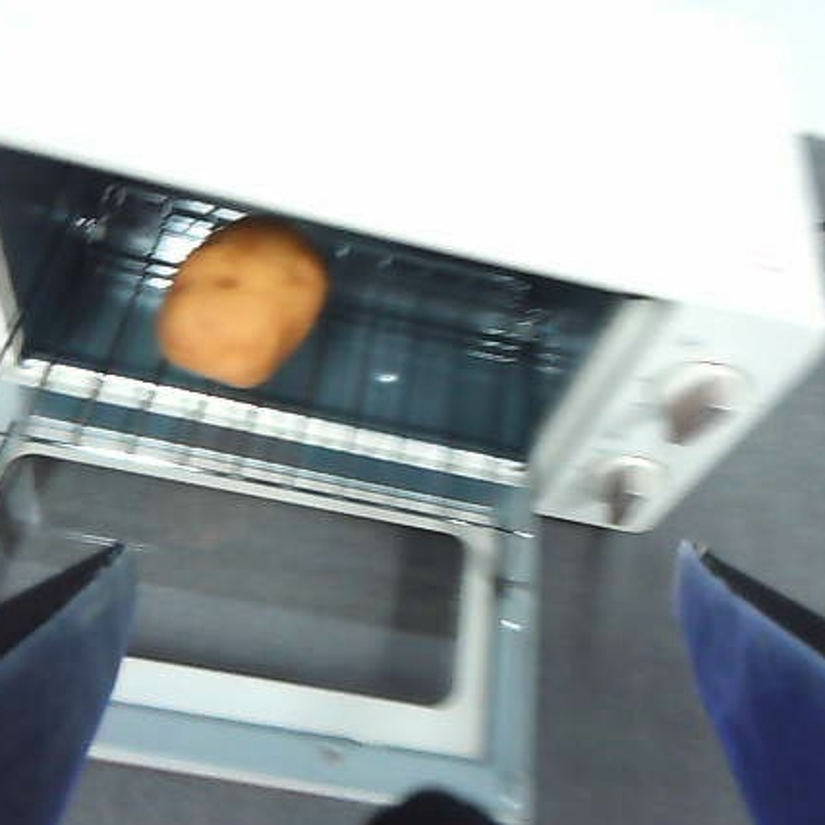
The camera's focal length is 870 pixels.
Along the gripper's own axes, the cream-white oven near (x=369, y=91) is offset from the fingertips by 21 mm left, 60 mm up and 268 mm forward.
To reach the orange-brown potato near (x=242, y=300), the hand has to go left.
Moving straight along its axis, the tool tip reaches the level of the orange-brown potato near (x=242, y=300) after 250 mm.
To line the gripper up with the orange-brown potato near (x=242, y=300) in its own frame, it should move 75 mm left and 22 mm down.
